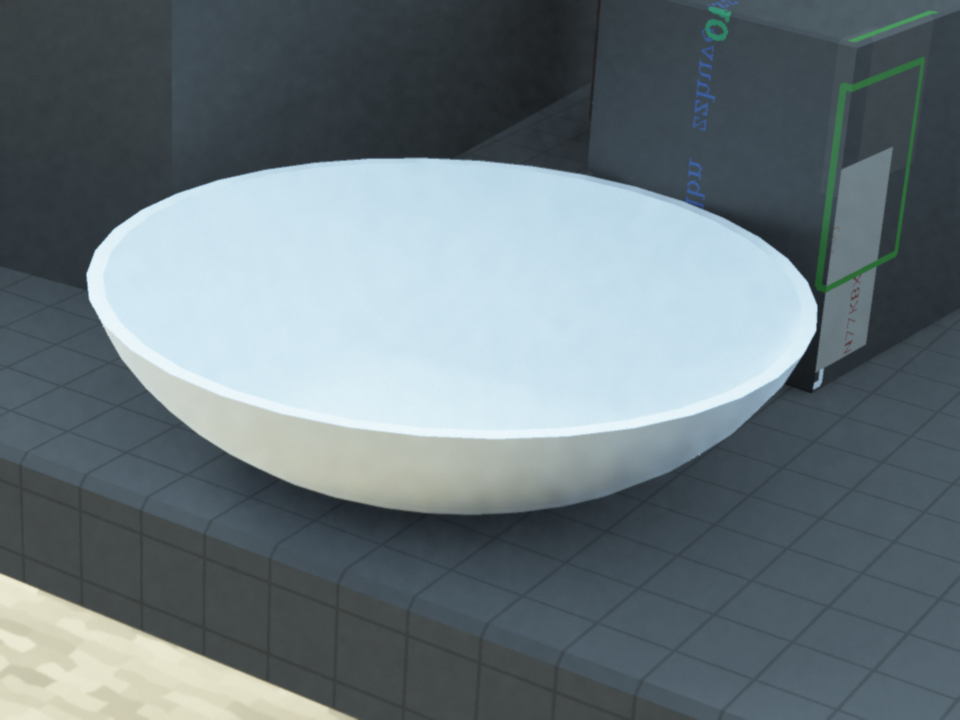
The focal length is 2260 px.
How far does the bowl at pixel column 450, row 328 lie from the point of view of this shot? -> Close to 49.1 cm.
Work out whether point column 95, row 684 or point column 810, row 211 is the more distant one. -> Point column 95, row 684, it's more distant.
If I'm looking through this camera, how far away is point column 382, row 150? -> Somewhere near 57.4 cm.
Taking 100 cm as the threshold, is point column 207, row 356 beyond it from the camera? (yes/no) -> No
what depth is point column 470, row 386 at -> Its depth is about 46.8 cm.
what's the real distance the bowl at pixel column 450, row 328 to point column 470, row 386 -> Straight line: 2.6 cm.
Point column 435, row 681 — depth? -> Its depth is about 39.7 cm.
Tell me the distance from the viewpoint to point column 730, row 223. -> 47.8 cm.
